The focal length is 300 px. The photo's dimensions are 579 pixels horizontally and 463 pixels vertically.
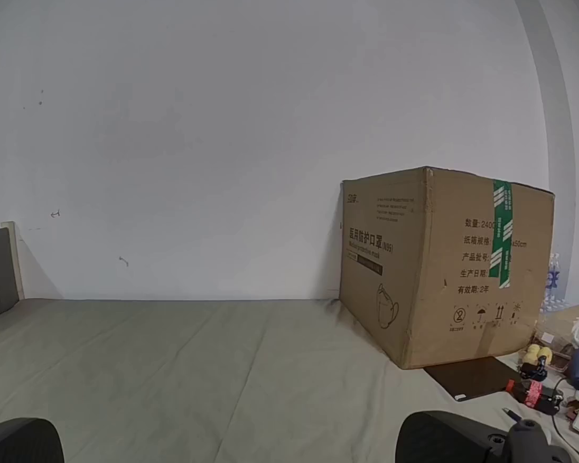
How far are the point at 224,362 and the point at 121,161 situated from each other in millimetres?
906

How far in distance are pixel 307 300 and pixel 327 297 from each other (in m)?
0.116

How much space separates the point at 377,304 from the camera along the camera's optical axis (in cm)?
88.1

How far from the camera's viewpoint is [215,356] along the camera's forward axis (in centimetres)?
70.3

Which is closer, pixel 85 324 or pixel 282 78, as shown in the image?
pixel 85 324

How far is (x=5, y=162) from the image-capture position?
0.963 metres

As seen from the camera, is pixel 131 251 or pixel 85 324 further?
pixel 131 251

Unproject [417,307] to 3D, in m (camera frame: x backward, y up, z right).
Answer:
(-0.672, -0.171, 0.312)

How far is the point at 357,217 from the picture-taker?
3.561 feet

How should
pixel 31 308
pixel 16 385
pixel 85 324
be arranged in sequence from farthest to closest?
pixel 31 308
pixel 85 324
pixel 16 385

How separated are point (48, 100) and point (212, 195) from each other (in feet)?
2.980

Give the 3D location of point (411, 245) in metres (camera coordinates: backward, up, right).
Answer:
(-0.713, -0.029, 0.302)

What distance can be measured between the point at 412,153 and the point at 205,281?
105.6 cm

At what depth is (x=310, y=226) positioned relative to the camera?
1.233 metres

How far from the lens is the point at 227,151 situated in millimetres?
1149

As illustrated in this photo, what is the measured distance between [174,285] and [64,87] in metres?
1.047

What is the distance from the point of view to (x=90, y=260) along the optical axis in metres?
1.087

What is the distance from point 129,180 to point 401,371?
1165mm

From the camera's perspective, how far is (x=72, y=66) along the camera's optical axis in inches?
38.89

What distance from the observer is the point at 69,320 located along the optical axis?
2.720 ft

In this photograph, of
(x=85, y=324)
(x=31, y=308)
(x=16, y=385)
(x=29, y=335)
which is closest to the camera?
(x=16, y=385)

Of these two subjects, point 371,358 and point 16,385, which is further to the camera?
point 371,358

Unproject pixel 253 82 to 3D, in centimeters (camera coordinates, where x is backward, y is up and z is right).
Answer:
(-113.5, 61.2, -12.3)
